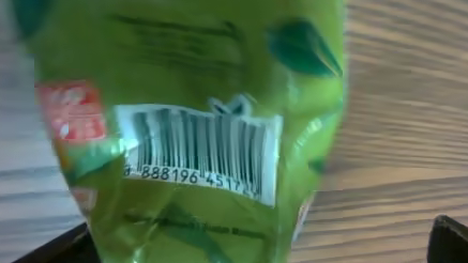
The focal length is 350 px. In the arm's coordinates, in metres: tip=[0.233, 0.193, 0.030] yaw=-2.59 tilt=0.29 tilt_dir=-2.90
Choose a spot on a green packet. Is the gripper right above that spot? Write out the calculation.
Green packet: at (178, 11)
Where the gripper would land: (242, 152)
Error right in the image ≈ -0.017 m
Error up in the image ≈ 0.055 m
Image right, in the arm's axes = (cos(yaw), sin(yaw)) = (cos(-2.59), sin(-2.59)) = (-0.852, -0.524)
Image up, in the arm's axes = (-sin(yaw), cos(yaw)) = (0.524, -0.852)
Move = error right × image right + error up × image up = -0.017 × (-0.852, -0.524) + 0.055 × (0.524, -0.852) = (0.043, -0.038) m
Target = tip + move = (0.233, 0.193) + (0.043, -0.038) = (0.276, 0.155) m
Length of the move = √(0.043² + (-0.038)²) = 0.057 m
Lined up (within 0.02 m)? 0.057 ≥ 0.02, so no
